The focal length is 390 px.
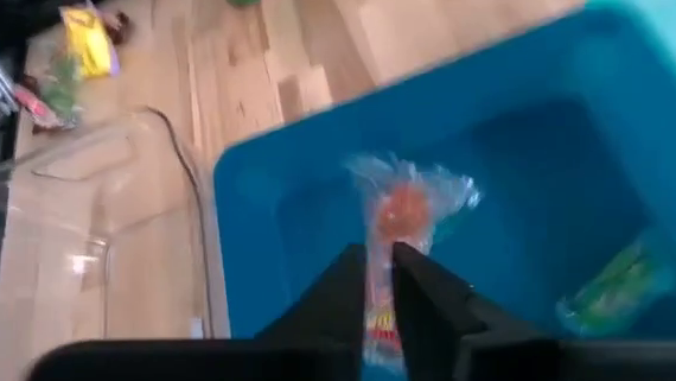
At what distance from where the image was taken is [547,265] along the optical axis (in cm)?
22.9

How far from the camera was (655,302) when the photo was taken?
203 mm

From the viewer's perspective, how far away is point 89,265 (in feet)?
1.126

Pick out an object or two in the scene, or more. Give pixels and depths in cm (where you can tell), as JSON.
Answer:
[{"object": "green packet", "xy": [608, 291], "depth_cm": 20.3}, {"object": "small pink-and-yellow candy packet", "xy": [381, 311]}]

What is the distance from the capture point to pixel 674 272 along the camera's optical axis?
204 mm

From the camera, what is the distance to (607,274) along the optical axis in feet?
0.683

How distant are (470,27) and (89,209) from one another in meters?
0.375

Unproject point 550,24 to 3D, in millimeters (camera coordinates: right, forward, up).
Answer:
(118, 210, 92)

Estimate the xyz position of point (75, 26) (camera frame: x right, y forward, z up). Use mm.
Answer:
(-286, 420, 178)

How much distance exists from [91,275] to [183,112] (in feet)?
0.549

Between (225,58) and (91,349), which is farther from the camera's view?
(225,58)

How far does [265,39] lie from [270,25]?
17 mm

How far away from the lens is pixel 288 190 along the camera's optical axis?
0.298 meters

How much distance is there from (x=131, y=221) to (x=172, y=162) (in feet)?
0.209

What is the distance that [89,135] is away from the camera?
0.812 feet

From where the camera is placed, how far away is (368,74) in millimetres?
317

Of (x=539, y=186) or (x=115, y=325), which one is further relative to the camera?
(x=115, y=325)

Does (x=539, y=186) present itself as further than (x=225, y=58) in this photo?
No
